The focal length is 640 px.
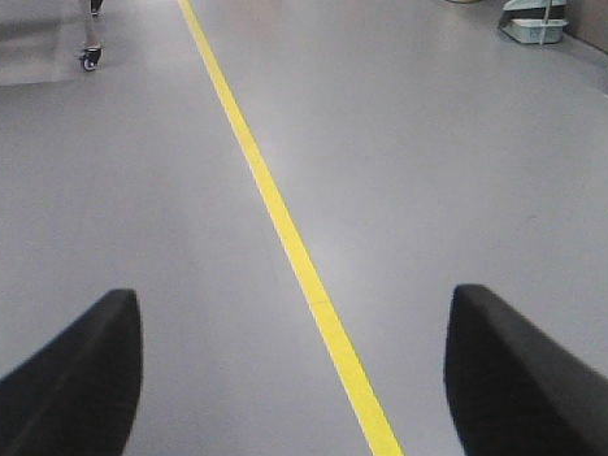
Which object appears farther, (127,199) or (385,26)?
(385,26)

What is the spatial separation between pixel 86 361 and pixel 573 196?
204.9cm

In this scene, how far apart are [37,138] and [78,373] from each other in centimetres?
232.8

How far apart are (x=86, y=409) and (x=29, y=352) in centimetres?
148.9

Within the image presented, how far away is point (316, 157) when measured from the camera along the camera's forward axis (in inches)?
83.62

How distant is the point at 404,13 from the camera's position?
131.58 inches

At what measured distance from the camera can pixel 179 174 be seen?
2.030 metres

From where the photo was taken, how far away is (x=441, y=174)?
80.70 inches

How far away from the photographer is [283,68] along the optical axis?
273.1 centimetres

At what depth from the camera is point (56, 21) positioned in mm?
3165

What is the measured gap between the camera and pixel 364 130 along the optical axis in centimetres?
228.2

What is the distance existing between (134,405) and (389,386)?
4.305 feet

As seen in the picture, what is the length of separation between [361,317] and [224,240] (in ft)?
1.490

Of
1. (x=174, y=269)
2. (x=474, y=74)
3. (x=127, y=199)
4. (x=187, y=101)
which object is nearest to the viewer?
(x=174, y=269)

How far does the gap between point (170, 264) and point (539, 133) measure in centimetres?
140.0

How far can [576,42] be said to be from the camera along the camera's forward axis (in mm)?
3026

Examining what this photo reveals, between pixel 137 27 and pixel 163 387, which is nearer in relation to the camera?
pixel 163 387

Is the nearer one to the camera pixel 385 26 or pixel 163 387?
pixel 163 387

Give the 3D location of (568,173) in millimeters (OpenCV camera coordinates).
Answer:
(849, -177, 2068)

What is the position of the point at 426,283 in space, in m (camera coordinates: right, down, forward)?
(0.308, 0.139, 1.633)

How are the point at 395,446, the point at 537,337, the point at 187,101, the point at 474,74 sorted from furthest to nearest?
the point at 474,74 → the point at 187,101 → the point at 395,446 → the point at 537,337

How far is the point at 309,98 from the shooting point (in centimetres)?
249.0

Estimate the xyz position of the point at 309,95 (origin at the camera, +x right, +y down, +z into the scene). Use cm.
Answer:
(2.3, -52.8, 251.2)
